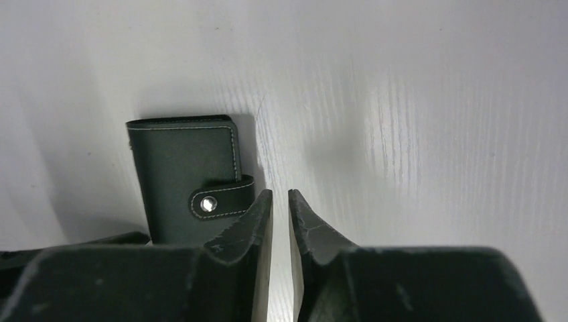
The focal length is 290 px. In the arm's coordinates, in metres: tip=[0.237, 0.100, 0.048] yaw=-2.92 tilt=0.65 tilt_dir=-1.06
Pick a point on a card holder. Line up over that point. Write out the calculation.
Card holder: pixel (195, 187)
Going straight down, the gripper lands at: (294, 170)
Error right in the image ≈ -0.062 m
Error up in the image ≈ -0.010 m
Image right, in the arm's axes = (cos(yaw), sin(yaw)) = (cos(-2.92), sin(-2.92)) = (-0.976, -0.220)
Image up, in the arm's axes = (-sin(yaw), cos(yaw)) = (0.220, -0.976)
Move = error right × image right + error up × image up = -0.062 × (-0.976, -0.220) + (-0.010) × (0.220, -0.976) = (0.058, 0.023) m
Target = tip + move = (0.237, 0.100) + (0.058, 0.023) = (0.295, 0.123) m
Length of the move = √(0.058² + 0.023²) = 0.062 m
Lined up before the move (within 0.02 m)? 0.062 ≥ 0.02, so no
